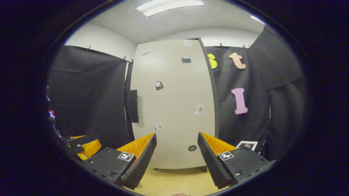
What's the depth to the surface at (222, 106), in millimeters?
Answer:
769 mm
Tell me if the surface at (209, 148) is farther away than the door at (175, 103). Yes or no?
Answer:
no
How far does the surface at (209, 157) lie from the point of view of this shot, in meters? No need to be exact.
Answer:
0.08 m
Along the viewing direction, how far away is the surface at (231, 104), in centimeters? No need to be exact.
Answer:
74 cm
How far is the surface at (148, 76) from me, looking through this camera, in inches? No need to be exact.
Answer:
14 in
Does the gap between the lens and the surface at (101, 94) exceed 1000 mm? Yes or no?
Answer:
no
